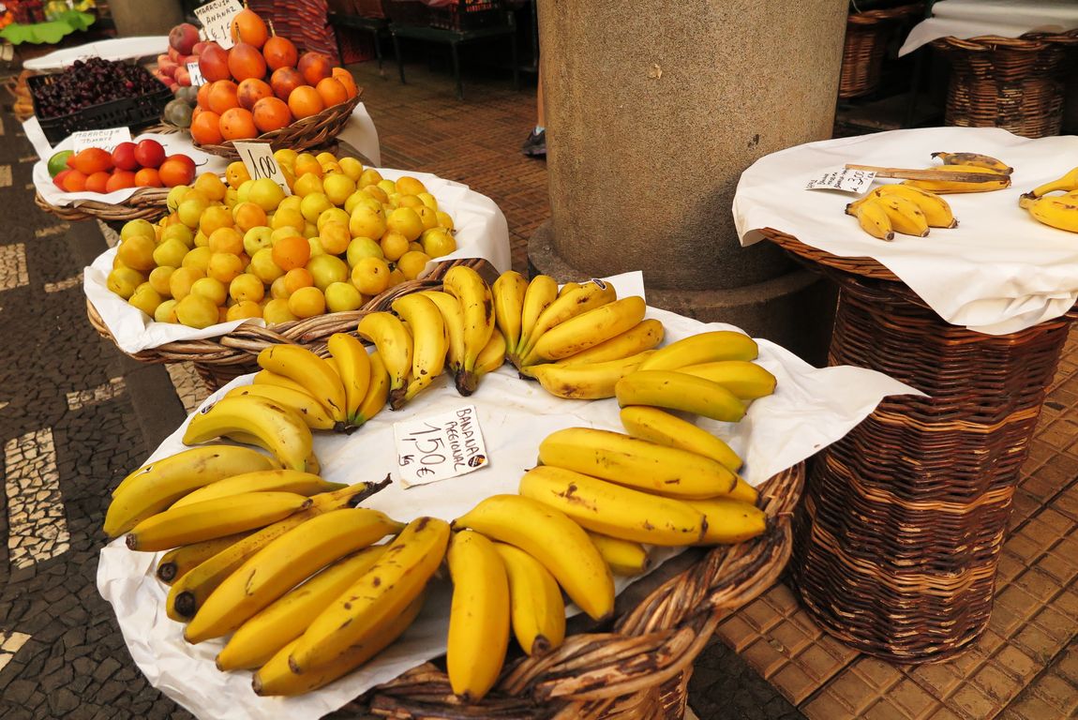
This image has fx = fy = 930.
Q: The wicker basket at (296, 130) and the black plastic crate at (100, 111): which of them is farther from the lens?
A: The black plastic crate, by depth.
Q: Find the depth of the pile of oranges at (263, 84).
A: Its depth is about 2.4m.
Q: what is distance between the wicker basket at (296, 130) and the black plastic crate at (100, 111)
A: Around 0.8m.
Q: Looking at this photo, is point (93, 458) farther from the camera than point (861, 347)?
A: Yes.
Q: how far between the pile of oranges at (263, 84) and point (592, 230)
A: About 1.0m apart.
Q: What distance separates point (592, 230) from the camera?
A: 2.0m from the camera.
